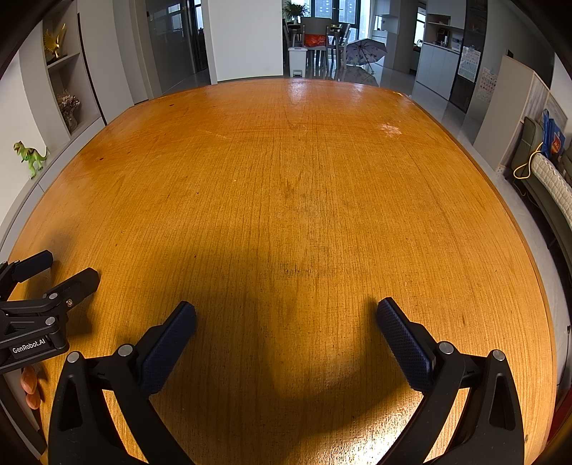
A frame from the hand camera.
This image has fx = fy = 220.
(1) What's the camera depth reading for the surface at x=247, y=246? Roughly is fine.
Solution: Close to 14 centimeters.
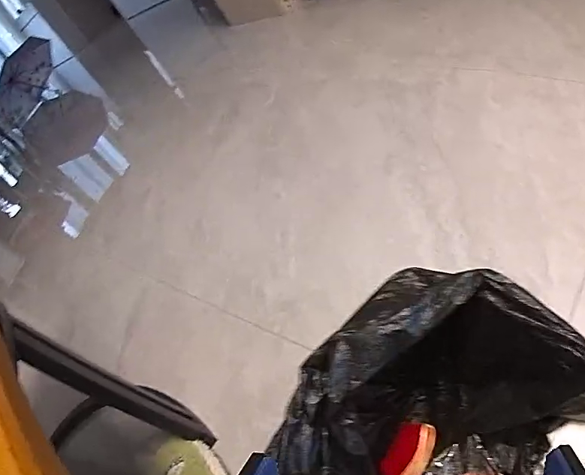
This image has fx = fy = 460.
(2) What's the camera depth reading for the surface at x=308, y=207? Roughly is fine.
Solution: Close to 91 centimeters.
